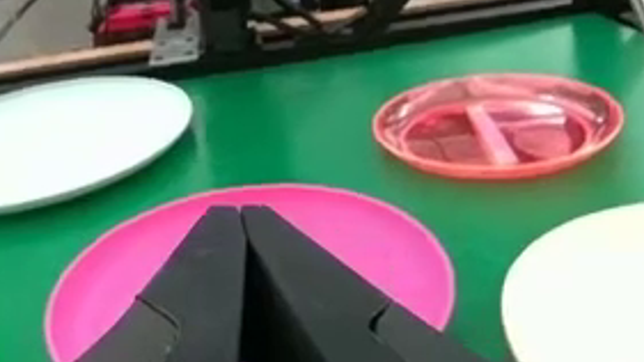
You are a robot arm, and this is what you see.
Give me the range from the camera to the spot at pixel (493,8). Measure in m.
Roughly 0.80 m
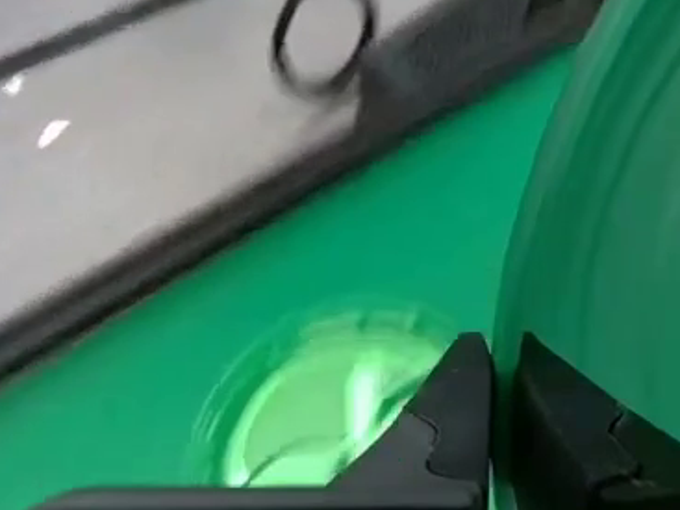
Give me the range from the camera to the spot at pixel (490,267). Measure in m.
Roughly 0.31 m
